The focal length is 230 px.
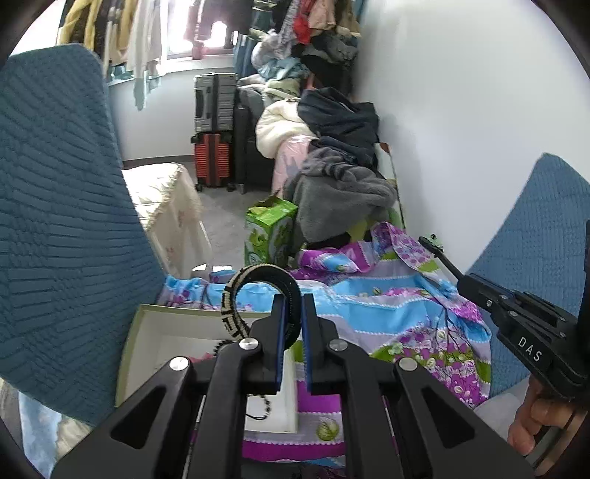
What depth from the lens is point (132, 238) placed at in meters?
0.308

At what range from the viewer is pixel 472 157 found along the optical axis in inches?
19.09

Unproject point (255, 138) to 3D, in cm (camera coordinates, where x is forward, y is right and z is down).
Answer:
(126.9, -22.4, -63.8)

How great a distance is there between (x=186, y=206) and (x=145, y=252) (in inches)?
14.25

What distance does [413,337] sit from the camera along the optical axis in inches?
16.32

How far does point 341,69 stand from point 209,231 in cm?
128.6

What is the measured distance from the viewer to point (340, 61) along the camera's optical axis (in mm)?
1057

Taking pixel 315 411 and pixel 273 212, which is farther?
pixel 273 212

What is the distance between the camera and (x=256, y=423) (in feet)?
0.878

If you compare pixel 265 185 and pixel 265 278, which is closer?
pixel 265 278

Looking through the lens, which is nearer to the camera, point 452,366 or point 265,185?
point 452,366

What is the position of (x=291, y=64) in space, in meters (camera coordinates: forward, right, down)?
(1.020, -0.006, -1.041)

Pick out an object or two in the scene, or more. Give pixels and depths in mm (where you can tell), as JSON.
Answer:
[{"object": "floral sheet", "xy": [387, 317], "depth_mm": 454}, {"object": "black-and-cream beaded bangle", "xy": [258, 295]}]

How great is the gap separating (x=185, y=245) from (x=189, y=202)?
14.2 cm

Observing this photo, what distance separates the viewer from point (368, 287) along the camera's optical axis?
64.1 centimetres

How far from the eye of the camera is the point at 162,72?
1.096 meters

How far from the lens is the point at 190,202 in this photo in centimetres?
68.9

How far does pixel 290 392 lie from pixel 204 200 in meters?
1.433
